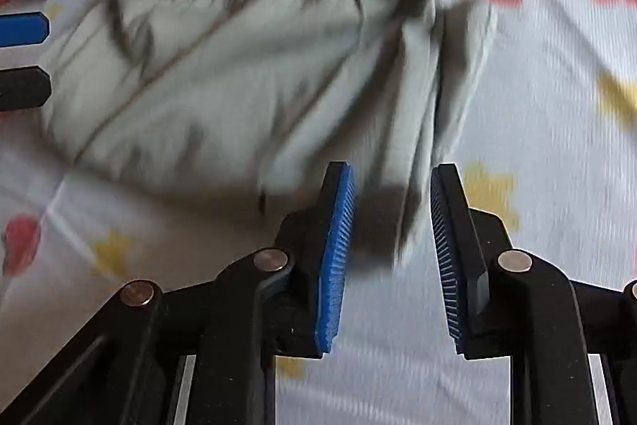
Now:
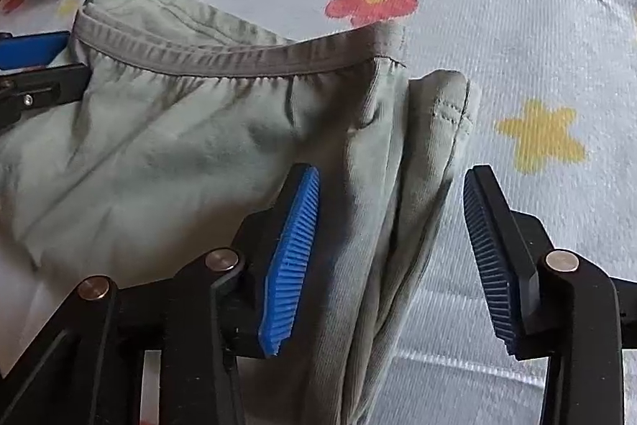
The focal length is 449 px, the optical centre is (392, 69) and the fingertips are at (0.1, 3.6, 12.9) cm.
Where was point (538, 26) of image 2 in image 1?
[493, 82]
